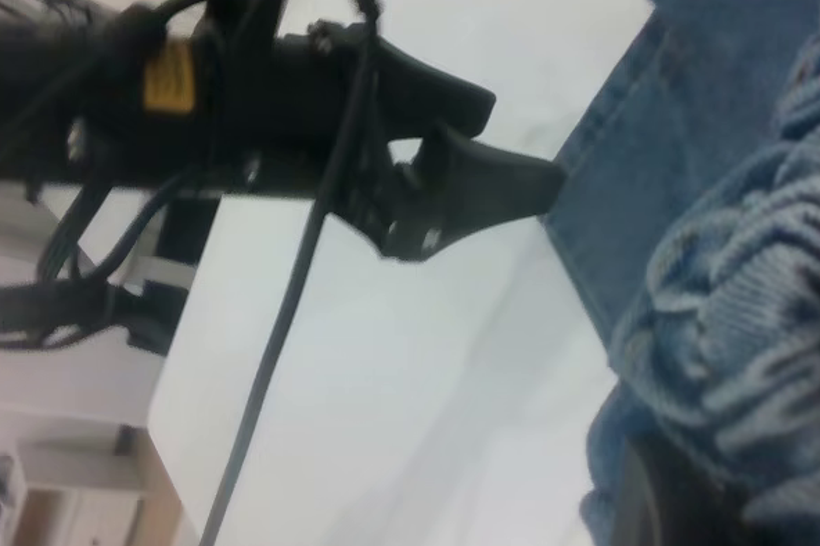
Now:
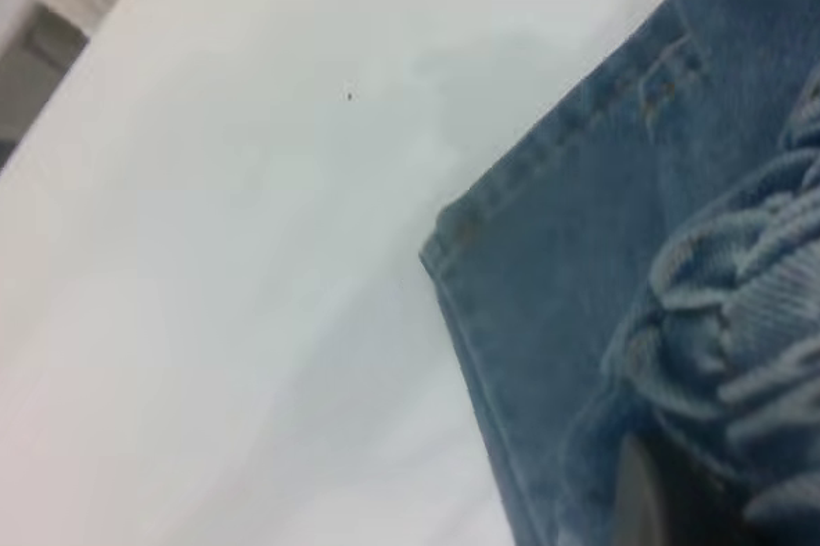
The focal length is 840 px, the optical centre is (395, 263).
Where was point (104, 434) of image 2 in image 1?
[349, 370]
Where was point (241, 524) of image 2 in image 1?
[454, 411]
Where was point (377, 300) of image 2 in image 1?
[516, 242]
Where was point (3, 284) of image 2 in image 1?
[250, 278]
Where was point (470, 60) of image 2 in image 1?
[552, 47]
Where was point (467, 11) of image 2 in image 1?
[545, 7]
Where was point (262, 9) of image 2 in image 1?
[393, 27]
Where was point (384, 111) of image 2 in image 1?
[497, 98]
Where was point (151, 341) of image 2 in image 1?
[366, 300]
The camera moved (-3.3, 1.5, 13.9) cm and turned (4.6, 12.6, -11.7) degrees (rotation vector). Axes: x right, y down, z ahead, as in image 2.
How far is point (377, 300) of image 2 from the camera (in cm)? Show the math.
Match in image 1: (516, 242)
Lens distortion: small
Without the rotation = (516, 242) rotated by (-4.6, -12.6, 11.7) degrees = (326, 315)
Shift in x = 326 - 377 = -51 px
Pixels from centre = 326 - 395 = -69 px
Depth = (focal length × move right - pixels from centre × move ahead) / shift = (840 × (-3.3) - (-69) × 13.9) / (-51) = (-2772 - (-959.1)) / (-51) = -1812.9 / (-51) = 35.5 cm
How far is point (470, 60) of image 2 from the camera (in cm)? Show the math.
Match in image 1: (552, 47)
Lens distortion: small
Without the rotation = (552, 47) rotated by (-4.6, -12.6, 11.7) degrees = (398, 137)
Shift in y = 137 - 60 = 77 px
Pixels from centre = 137 - 263 = -126 px
Depth = (focal length × move down - pixels from centre × move ahead) / shift = (840 × 1.5 - (-126) × 13.9) / 77 = (1260 - (-1751.4)) / 77 = 3011.4 / 77 = 39.1 cm
